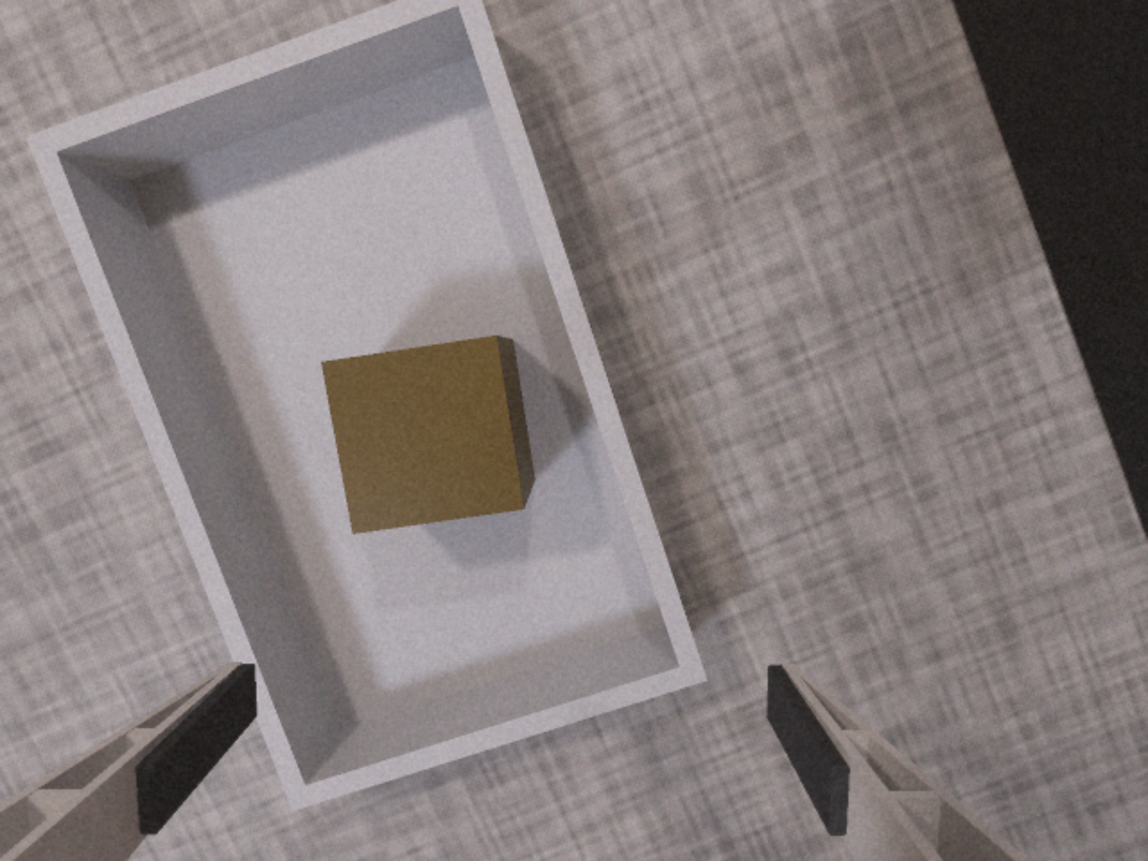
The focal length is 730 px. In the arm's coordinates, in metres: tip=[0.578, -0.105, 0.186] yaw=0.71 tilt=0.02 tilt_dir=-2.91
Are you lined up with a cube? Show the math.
Cube: at (431, 433)
Going straight down, the gripper lands at: (550, 509)
Error right in the picture ≈ -0.035 m
Error up in the picture ≈ 0.036 m
Picture right, in the arm's axes = (cos(yaw), sin(yaw)) = (cos(0.71), sin(0.71)) = (0.758, 0.652)
Picture up, in the arm's axes = (-sin(yaw), cos(yaw)) = (-0.652, 0.758)
Move = error right × picture right + error up × picture up = -0.035 × (0.758, 0.652) + 0.036 × (-0.652, 0.758) = (-0.050, 0.004) m
Target = tip + move = (0.578, -0.105) + (-0.050, 0.004) = (0.528, -0.101) m
Distance to move = √((-0.050)² + 0.004²) = 0.050 m
Lined up (within 0.02 m)? 0.050 ≥ 0.02, so no
